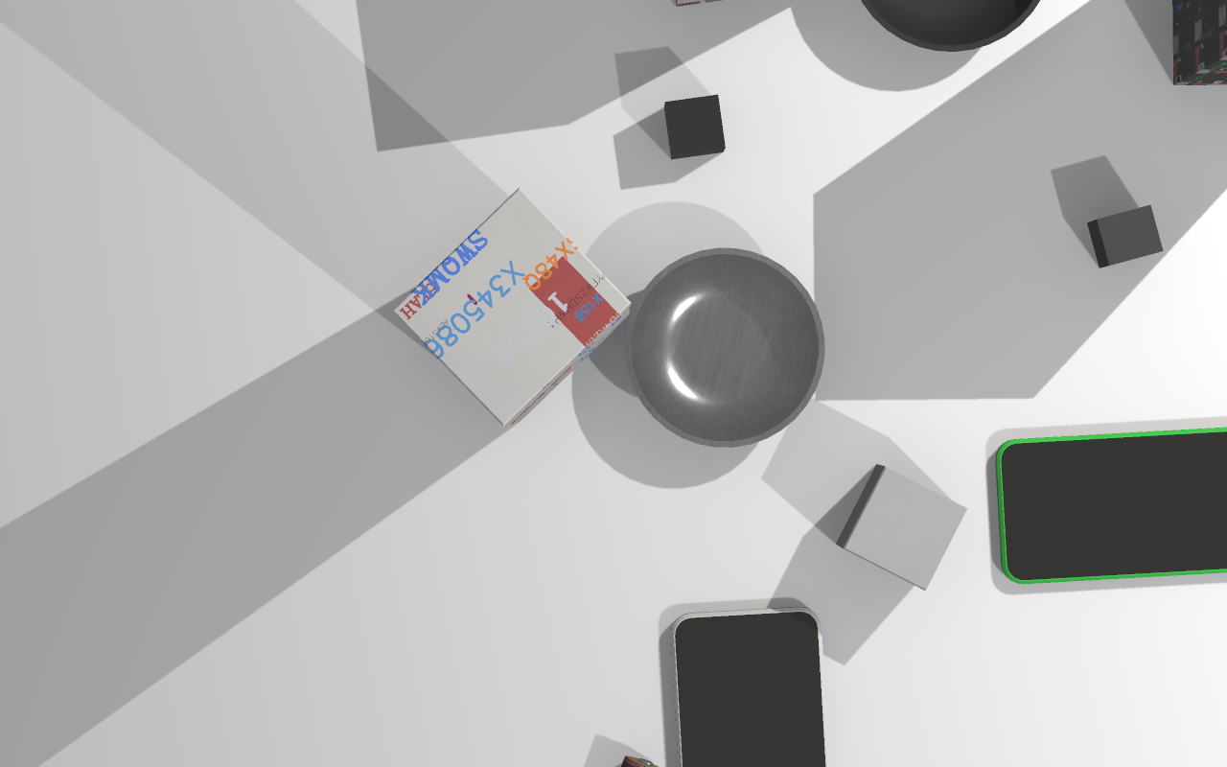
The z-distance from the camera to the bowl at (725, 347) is 1.33 meters.
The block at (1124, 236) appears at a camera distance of 1.31 meters.
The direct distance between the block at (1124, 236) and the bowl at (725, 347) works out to 0.20 meters.
